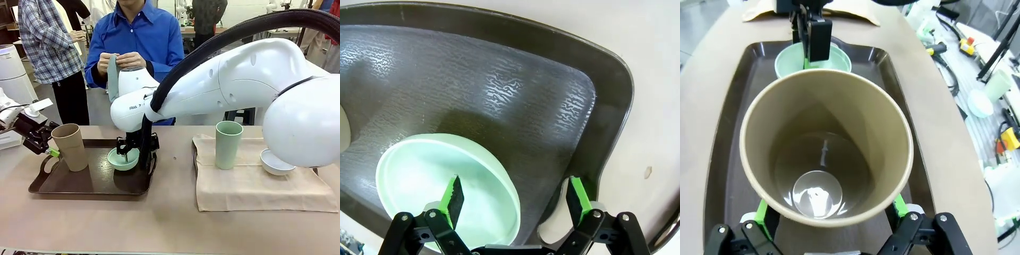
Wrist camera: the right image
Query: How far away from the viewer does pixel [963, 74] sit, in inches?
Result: Close to 28.0 in.
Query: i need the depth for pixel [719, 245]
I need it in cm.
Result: Around 7.2 cm.
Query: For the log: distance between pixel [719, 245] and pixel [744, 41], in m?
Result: About 0.427 m.
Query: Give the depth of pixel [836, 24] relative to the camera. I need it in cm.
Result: Pixel [836, 24] sits about 44.8 cm away.
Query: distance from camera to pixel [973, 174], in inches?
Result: 11.4 in.
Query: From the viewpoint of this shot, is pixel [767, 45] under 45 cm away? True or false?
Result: True
